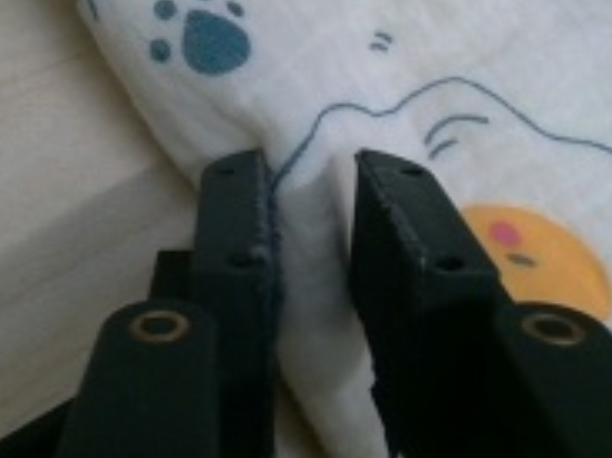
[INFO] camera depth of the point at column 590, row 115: 11.0 cm
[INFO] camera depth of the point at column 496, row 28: 10.9 cm
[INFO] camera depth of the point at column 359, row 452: 9.5 cm
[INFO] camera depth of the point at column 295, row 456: 10.1 cm
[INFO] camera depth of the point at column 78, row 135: 10.8 cm
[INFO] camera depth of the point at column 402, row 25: 10.3 cm
